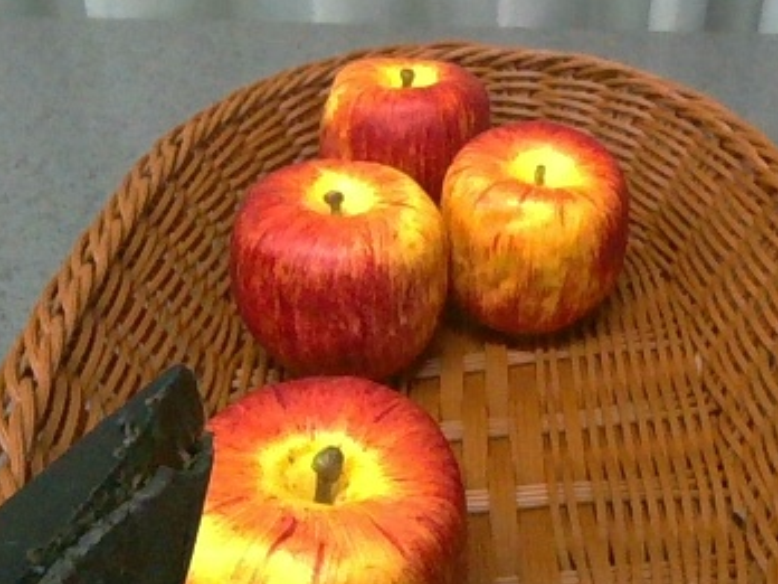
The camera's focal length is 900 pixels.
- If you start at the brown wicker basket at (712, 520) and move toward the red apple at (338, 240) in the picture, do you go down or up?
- up
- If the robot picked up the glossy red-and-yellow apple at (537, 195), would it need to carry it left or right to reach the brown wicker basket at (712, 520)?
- right
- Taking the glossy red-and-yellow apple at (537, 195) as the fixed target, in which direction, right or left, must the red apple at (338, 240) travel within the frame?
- right
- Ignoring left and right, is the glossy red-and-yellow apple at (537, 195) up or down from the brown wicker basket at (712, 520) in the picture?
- up
